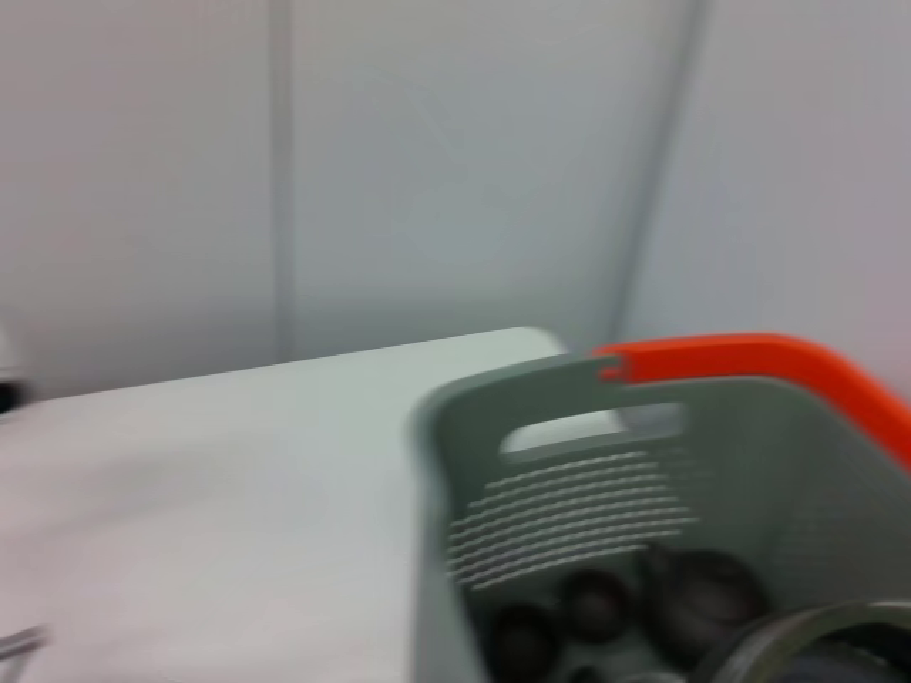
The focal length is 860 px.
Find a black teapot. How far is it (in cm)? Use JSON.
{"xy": [701, 596], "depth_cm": 52.4}
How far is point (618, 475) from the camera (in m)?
0.532
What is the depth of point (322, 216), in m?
0.713
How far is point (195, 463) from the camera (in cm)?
63.7
